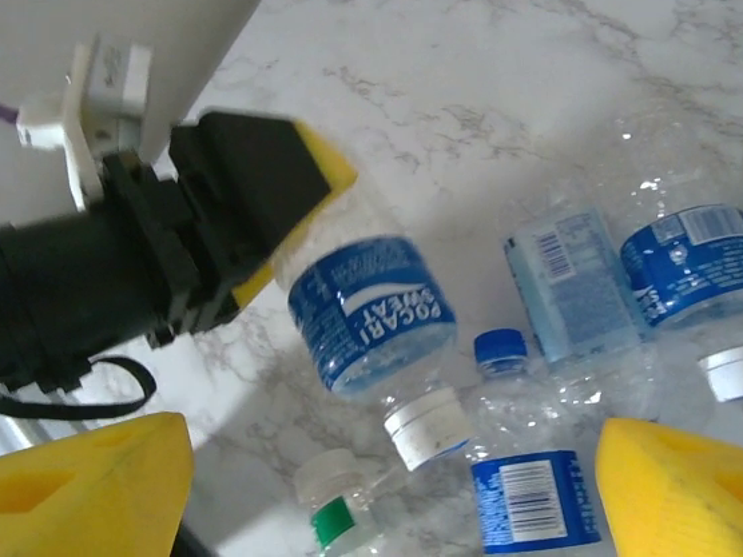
**Coming at the green-capped bottle @ (328, 524) from the same side as the blue-labelled bottle @ (699, 263): is that the right or left in the camera image?
(A) right (B) left**
A

**If this photo were flipped top to bottom, which half would the blue-capped bottle @ (532, 477) appear in, right or left?
(A) left (B) right**
B

**To swap the places of the green-capped bottle @ (328, 524) and the loose bottles @ (565, 303), which way in the image must the green-capped bottle @ (328, 524) move, left or right?
(A) left (B) right**
B

**Suppose a bug flipped the camera feed horizontally. Would the blue-capped bottle @ (532, 477) then show up to the left or right of the blue-labelled bottle @ (699, 263)?
(A) left (B) right**
B

